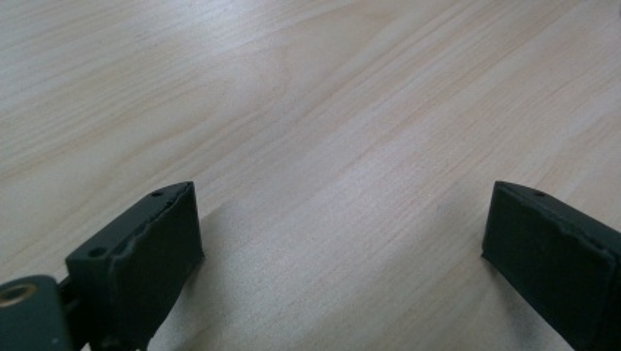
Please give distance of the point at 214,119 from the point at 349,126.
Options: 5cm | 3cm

5cm

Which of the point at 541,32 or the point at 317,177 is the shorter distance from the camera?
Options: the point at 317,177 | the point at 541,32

the point at 317,177

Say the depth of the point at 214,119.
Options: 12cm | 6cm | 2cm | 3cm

12cm

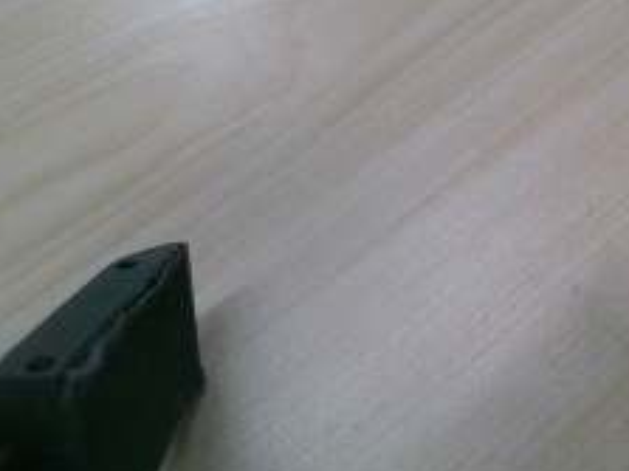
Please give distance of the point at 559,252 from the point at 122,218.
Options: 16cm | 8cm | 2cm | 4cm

8cm

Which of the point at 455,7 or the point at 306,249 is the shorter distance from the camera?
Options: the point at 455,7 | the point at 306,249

the point at 306,249

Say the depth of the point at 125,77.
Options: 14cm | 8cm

14cm

